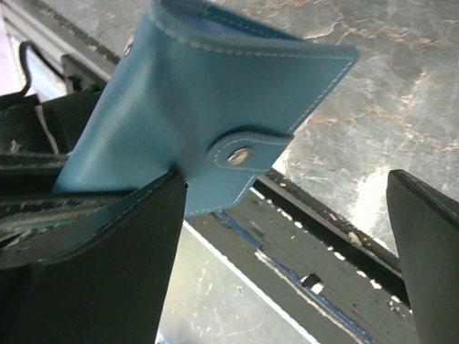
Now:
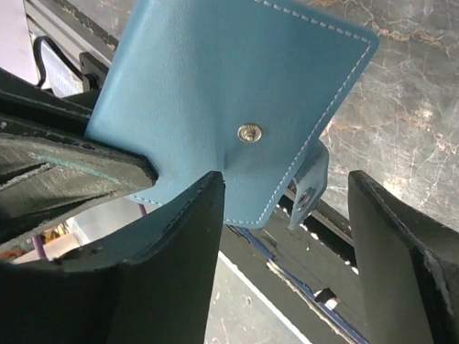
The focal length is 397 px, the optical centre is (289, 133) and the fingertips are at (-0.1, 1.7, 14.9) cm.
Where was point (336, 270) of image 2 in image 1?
[320, 256]
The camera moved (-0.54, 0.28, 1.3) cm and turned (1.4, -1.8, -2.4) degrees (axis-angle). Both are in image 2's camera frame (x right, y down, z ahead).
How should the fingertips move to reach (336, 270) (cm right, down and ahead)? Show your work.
In image 1: (320, 256)
Lens distortion: small
Corrected for the turn = (320, 256) rotated by (-1.4, 1.8, 2.4) degrees = (327, 269)
Parallax in x = 327 - 336 = -9 px, too small to triangulate
Depth by eye ≈ 30.3 cm
Right of the camera = (x - centre x) · depth / focal length = (336 - 289) · 30.3 / 397 = 3.6 cm
Down from the camera = (y - centre y) · depth / focal length = (270 - 133) · 30.3 / 397 = 10.5 cm
Offset = (right, down, depth) - fingertips = (3.6, 10.5, 30.3) - (-0.1, 1.7, 14.9) = (3.7, 8.8, 15.4) cm
Is that point where the fingertips would close? no
